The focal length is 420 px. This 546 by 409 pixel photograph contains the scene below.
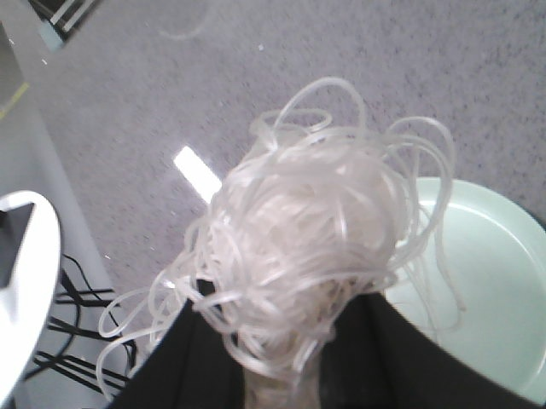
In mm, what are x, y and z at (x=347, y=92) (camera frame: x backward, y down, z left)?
(-428, -104, -79)

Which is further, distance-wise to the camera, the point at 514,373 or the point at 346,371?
the point at 514,373

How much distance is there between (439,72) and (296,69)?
0.163 metres

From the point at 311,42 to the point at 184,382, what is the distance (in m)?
0.471

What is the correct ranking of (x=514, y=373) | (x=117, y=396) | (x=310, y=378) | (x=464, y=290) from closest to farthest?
(x=117, y=396), (x=310, y=378), (x=514, y=373), (x=464, y=290)

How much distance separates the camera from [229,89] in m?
0.531

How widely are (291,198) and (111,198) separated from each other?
514 millimetres

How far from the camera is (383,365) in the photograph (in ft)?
0.244

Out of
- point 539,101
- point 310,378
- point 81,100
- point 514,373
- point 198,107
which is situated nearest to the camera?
point 310,378

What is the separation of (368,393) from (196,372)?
0.096 ft

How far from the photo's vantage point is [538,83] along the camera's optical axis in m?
0.330

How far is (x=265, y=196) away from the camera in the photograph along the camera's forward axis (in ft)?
0.341

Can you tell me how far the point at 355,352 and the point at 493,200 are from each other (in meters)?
0.256

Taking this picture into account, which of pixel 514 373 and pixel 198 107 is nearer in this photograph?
pixel 514 373

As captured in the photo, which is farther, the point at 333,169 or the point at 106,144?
the point at 106,144

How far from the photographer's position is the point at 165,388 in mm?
69

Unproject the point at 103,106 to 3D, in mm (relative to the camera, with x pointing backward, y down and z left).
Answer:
(-683, -143, 269)

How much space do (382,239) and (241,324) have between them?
0.041 m

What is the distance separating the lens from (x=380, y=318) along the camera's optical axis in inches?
3.27

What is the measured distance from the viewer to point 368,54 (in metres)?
0.437

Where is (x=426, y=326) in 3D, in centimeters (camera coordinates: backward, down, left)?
(-29.8, 9.3, -11.0)

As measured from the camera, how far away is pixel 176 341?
3.17 inches

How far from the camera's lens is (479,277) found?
0.293 m
